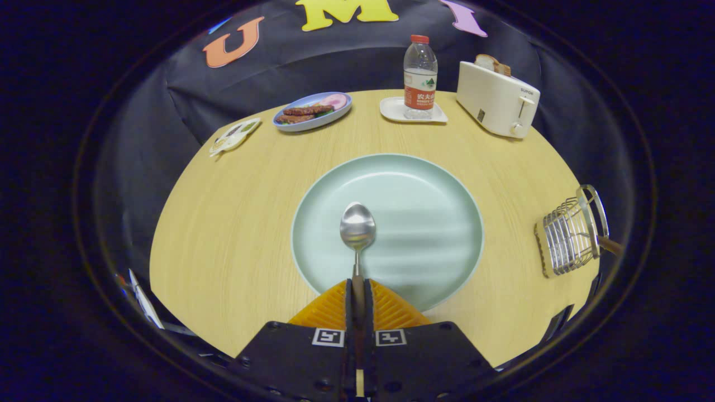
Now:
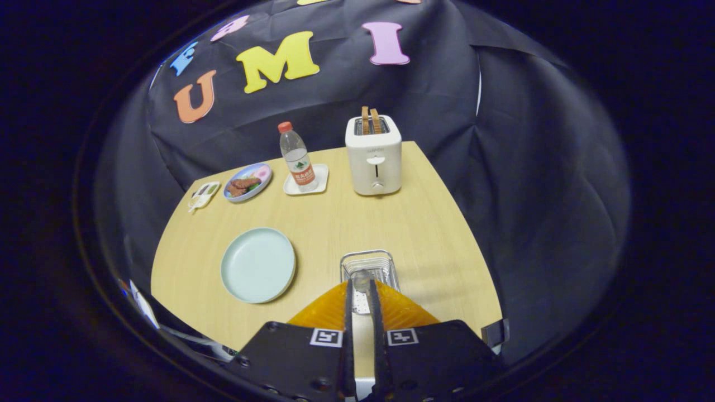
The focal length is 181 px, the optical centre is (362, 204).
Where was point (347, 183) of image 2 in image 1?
[468, 121]
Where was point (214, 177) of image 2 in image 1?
[250, 117]
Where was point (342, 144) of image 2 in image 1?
hidden
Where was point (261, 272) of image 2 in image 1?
[399, 235]
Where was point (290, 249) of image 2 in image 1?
[456, 188]
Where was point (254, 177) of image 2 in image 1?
[323, 105]
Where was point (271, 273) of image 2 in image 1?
[426, 235]
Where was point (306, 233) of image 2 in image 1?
[454, 168]
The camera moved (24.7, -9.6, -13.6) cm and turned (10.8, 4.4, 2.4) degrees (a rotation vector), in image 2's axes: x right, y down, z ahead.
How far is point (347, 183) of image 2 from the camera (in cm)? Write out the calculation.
In image 1: (468, 121)
Lens distortion: too large to triangulate
Depth: about 50.7 cm
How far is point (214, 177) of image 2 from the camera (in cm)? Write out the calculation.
In image 1: (250, 117)
Lens distortion: too large to triangulate
Depth: about 65.6 cm
